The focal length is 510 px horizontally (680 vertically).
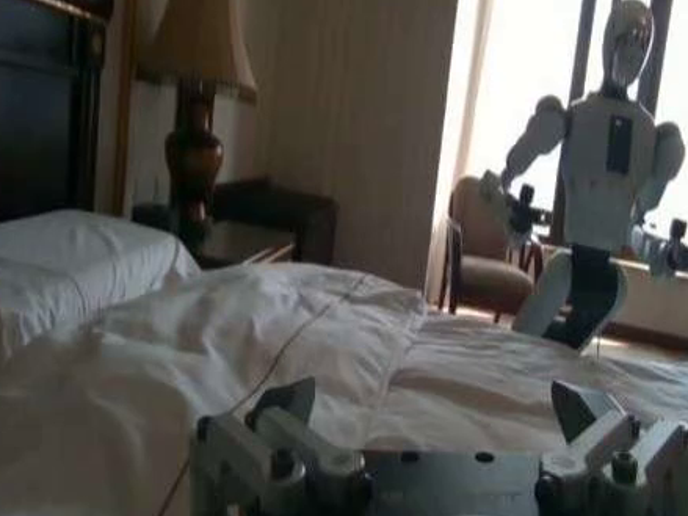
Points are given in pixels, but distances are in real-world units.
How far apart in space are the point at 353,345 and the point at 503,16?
150.49 inches

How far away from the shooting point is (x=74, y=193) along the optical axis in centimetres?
168.1

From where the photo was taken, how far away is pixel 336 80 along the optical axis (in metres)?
3.34

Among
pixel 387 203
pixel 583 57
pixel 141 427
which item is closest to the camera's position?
pixel 141 427

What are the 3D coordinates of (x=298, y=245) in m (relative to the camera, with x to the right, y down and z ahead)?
(-0.212, -0.050, 2.577)

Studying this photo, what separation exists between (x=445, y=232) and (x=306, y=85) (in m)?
1.25

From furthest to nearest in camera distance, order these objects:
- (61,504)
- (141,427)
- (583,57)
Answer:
(583,57) > (141,427) > (61,504)

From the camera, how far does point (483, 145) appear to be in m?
4.16

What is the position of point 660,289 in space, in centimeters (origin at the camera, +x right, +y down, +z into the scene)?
(265.5, 20.3, 397.1)

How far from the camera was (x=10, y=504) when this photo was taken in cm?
56.8

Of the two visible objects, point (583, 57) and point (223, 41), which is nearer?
point (223, 41)

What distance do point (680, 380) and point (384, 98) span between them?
7.792ft

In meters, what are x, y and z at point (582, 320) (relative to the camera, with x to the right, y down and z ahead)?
(0.835, 0.166, 1.699)

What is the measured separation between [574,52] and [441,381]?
382.7 cm

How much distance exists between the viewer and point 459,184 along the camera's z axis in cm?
369.3

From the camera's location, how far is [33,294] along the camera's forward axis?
991 mm

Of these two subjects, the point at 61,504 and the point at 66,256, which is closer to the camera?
the point at 61,504

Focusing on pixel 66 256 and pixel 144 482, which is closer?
pixel 144 482

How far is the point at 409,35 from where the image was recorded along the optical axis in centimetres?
327.3

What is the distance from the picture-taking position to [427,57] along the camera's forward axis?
3.27 metres

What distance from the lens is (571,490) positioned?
0.12 m

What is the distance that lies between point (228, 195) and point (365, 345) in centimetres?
184.8

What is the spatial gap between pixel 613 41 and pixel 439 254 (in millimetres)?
2120
